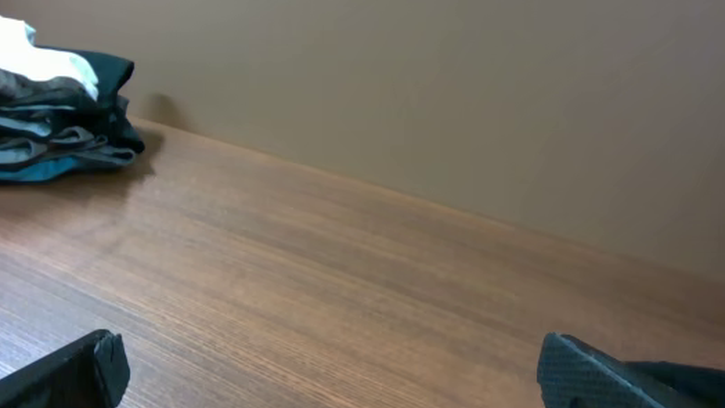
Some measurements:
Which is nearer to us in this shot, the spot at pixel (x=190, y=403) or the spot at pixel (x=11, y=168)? the spot at pixel (x=190, y=403)
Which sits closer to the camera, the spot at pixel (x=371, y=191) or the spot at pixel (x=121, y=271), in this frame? the spot at pixel (x=121, y=271)
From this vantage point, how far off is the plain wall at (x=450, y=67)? 22 inches
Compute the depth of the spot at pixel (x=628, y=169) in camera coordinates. 22 inches
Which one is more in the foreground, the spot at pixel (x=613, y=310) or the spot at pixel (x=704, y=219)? the spot at pixel (x=613, y=310)
